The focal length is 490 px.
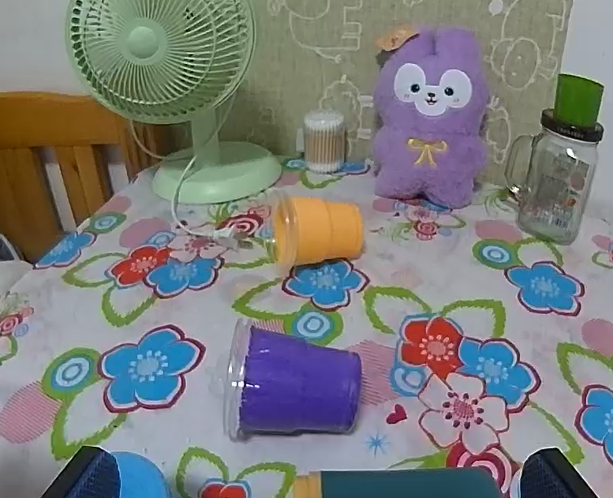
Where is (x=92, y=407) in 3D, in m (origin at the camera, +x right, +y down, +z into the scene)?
(-0.162, 0.114, 0.325)

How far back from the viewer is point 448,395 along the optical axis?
32.9 cm

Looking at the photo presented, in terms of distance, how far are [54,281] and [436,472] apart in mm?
420

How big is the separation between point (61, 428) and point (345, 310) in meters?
0.251

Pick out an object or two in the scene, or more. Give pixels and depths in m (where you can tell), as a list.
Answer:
- green fan [166, 50]: 0.455 m
- orange cup [317, 229]: 0.433 m
- glass jar [559, 184]
- purple plush toy [429, 121]: 0.533 m
- purple cup [296, 380]: 0.276 m

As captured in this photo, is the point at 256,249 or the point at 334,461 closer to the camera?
the point at 334,461

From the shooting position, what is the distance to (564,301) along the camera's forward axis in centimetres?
41.9

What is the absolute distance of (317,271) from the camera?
0.464 meters

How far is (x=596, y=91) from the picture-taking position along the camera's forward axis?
16.62 inches

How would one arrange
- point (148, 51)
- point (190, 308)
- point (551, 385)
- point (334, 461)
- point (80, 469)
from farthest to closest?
point (148, 51), point (190, 308), point (551, 385), point (334, 461), point (80, 469)

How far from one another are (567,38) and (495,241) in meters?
0.292

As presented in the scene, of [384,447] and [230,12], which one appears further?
[230,12]

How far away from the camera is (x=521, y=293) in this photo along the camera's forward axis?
0.431 m

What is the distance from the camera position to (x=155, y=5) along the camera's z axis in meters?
0.433

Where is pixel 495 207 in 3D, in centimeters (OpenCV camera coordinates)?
(23.7, -5.6, 57.8)

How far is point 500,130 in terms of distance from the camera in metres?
0.604

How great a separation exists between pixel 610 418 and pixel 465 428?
0.122 metres

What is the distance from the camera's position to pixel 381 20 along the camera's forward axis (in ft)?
1.905
